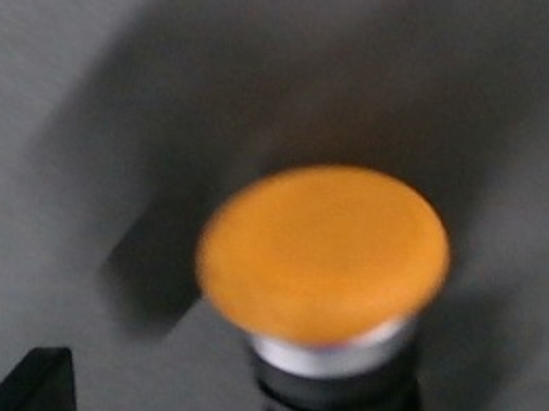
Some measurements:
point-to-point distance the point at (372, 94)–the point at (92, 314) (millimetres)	68
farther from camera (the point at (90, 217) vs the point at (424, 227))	point at (90, 217)
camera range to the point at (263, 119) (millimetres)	137
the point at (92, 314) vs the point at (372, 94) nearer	point at (372, 94)
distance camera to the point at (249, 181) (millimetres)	144
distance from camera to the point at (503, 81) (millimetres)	132
